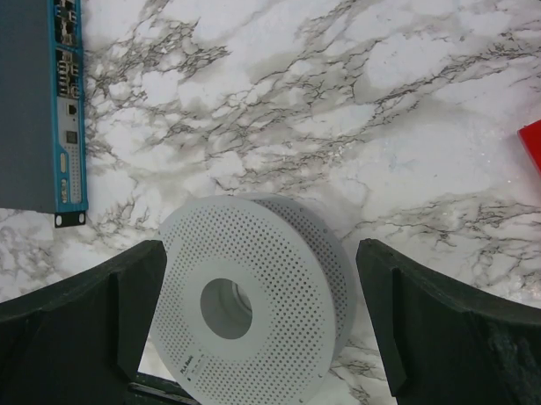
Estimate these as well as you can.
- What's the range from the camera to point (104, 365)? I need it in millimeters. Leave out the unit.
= 97
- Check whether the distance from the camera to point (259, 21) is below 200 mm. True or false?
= false
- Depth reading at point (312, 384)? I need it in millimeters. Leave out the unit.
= 269
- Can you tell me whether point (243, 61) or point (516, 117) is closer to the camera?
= point (516, 117)
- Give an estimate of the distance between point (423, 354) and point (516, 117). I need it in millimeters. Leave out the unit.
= 241
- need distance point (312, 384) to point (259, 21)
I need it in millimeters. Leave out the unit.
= 333
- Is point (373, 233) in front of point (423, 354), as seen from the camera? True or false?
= false
